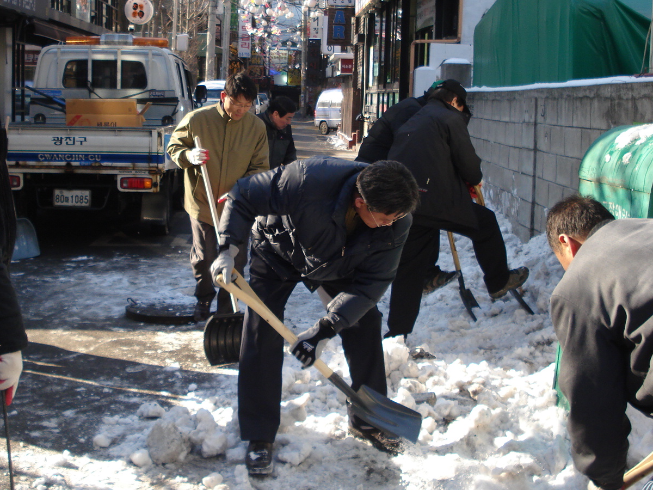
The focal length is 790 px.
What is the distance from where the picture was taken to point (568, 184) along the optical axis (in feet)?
21.6

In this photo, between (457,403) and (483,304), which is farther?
(483,304)

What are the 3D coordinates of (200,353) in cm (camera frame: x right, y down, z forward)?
(-87, 74, 546)

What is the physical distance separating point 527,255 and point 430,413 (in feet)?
10.3

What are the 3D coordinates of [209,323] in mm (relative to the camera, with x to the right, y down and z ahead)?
(-664, 442, 4487)

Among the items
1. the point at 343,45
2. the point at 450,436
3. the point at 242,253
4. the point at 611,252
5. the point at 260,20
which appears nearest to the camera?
the point at 611,252

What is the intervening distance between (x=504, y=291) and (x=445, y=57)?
29.4 feet

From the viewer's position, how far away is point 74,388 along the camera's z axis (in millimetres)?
4760

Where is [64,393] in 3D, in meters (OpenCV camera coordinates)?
(-1.56, 0.88, 4.68)

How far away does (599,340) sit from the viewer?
2.19 meters

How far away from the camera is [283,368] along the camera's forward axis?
4.69 m

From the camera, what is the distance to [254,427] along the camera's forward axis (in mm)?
3796

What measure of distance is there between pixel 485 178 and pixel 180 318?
16.3ft

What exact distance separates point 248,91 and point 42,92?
5671 mm

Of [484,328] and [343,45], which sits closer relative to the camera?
[484,328]

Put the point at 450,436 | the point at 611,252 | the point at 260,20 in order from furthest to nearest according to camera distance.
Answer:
the point at 260,20 > the point at 450,436 > the point at 611,252

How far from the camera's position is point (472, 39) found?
14.3 m

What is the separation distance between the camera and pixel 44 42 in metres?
19.3

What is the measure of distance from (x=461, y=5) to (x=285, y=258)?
1130 centimetres

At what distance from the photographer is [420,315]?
253 inches

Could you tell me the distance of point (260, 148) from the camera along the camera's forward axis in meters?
6.02

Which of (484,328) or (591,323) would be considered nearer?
(591,323)

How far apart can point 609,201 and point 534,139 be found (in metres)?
3.29
